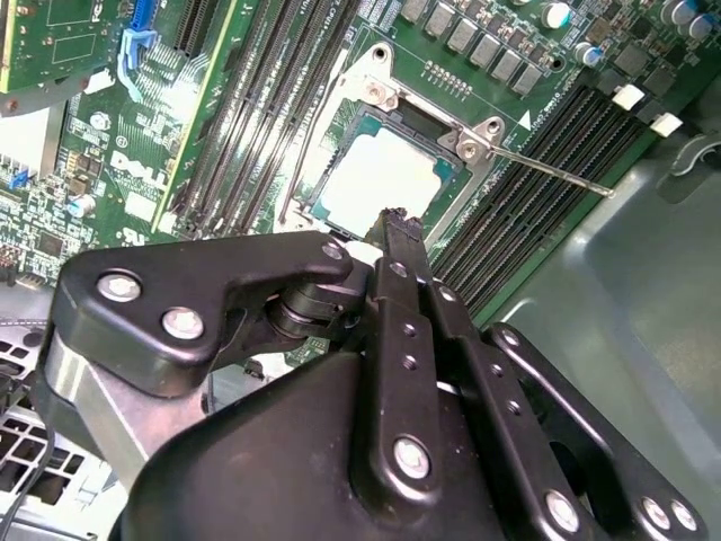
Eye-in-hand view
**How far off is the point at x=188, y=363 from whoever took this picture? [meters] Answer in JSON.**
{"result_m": 0.066}

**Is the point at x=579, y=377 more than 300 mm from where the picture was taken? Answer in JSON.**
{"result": false}

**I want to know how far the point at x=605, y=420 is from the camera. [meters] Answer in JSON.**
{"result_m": 0.103}

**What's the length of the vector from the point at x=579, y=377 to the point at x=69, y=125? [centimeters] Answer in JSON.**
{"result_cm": 24.0}

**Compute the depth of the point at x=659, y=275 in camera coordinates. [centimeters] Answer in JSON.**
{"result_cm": 16.4}

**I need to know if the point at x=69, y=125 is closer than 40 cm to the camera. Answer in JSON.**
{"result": true}

